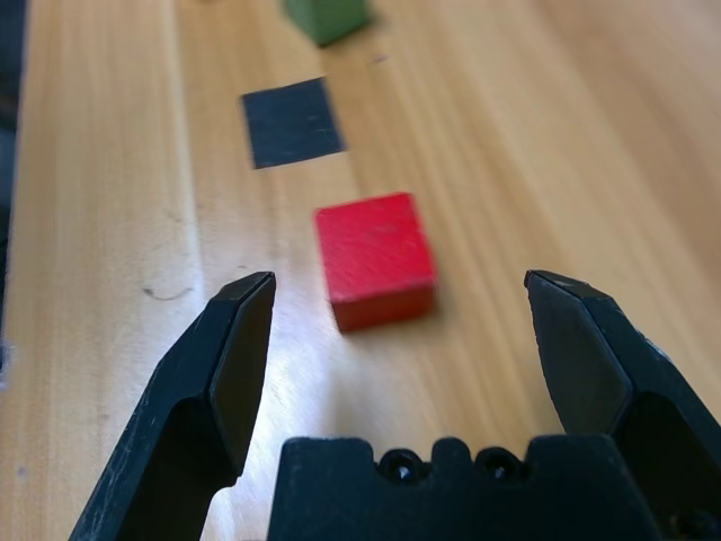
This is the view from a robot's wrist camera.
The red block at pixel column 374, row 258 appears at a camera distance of 16 cm.
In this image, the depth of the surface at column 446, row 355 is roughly 18 cm.
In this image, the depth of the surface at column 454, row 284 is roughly 20 cm.
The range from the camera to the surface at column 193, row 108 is 24 cm.
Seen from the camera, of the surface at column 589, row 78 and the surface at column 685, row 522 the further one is the surface at column 589, row 78.
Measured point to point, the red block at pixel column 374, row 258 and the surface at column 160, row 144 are 15 cm apart.
